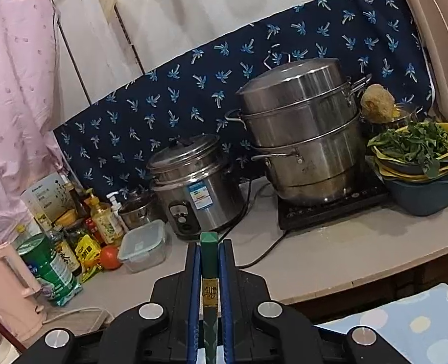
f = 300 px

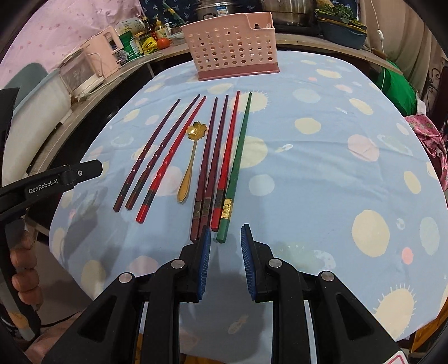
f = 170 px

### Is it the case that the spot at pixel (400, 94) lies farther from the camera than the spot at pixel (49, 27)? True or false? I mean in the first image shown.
false

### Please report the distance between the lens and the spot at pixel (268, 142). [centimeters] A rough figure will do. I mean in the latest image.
19cm.

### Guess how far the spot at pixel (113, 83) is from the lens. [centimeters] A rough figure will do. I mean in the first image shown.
It's 114cm away.

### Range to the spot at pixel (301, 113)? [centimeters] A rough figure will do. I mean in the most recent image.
About 21cm.

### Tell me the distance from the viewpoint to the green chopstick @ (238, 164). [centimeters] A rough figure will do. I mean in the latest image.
18cm or so.

